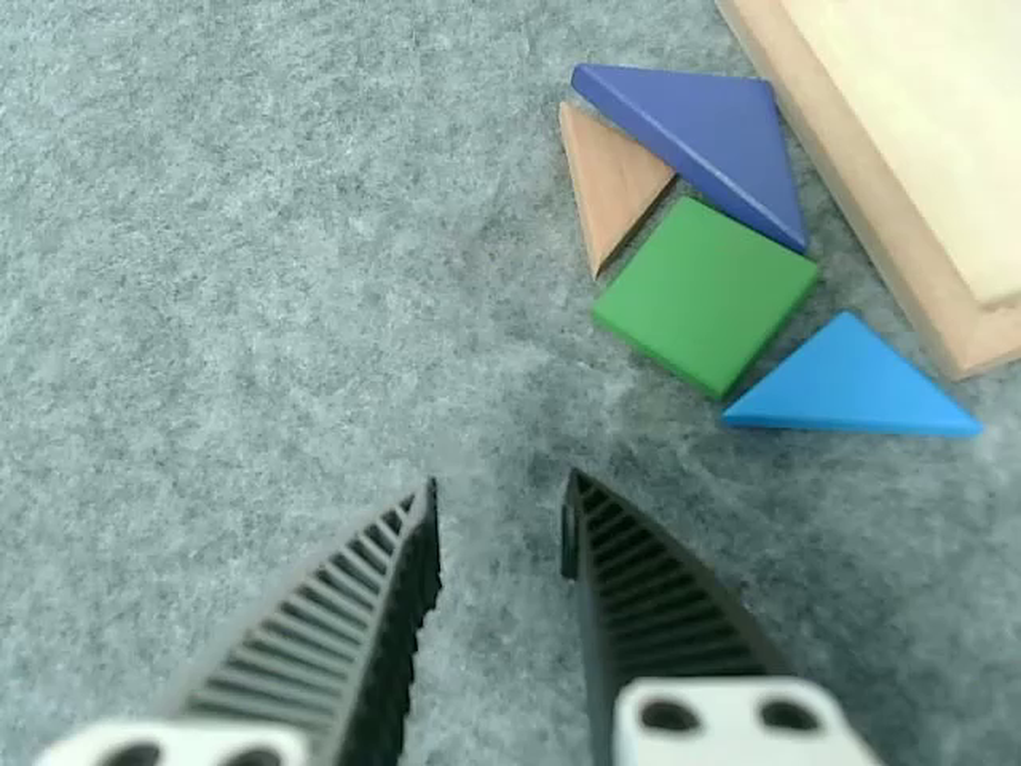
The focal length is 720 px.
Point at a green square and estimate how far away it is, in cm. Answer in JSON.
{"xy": [707, 291], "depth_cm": 14.9}
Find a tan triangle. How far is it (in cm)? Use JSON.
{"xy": [618, 176], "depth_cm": 16.5}
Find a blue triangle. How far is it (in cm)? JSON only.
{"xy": [710, 126], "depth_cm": 15.9}
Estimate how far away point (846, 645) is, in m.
0.131
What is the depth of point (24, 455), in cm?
18.2
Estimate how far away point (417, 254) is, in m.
0.176
